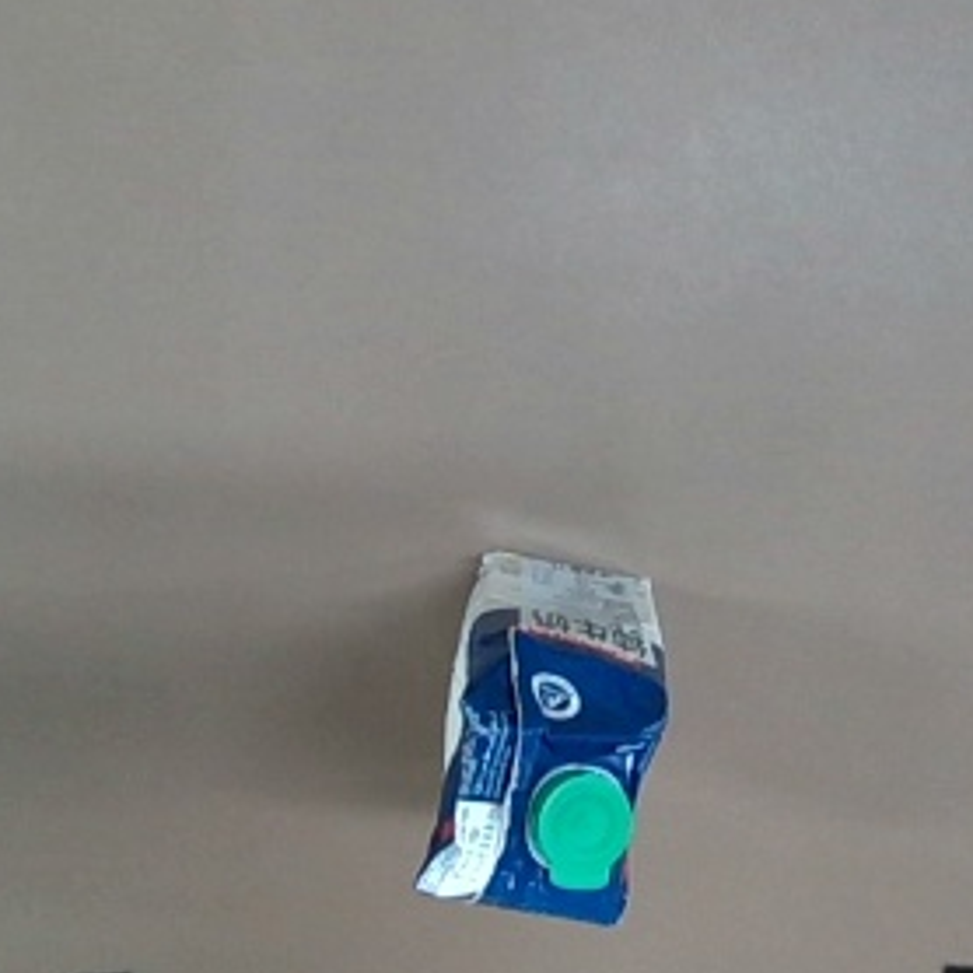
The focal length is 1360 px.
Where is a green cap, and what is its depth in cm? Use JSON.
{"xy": [579, 810], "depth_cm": 41.3}
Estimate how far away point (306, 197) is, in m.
0.575
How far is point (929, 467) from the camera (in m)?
0.608
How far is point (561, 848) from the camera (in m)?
0.411
